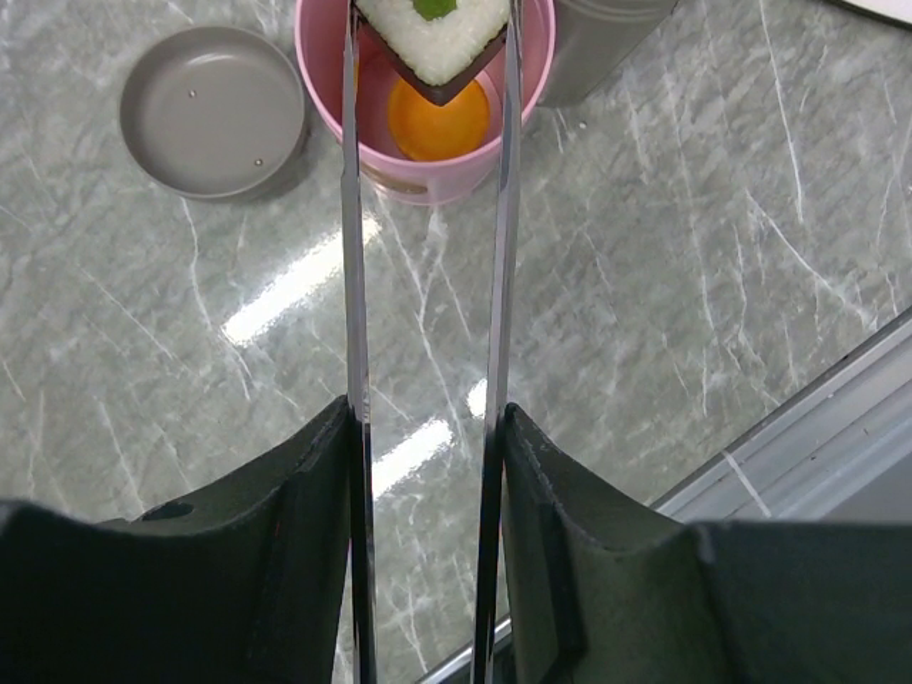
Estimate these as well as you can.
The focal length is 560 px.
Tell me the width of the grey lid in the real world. Just about 4 in.
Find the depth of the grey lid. Depth: 14 in.
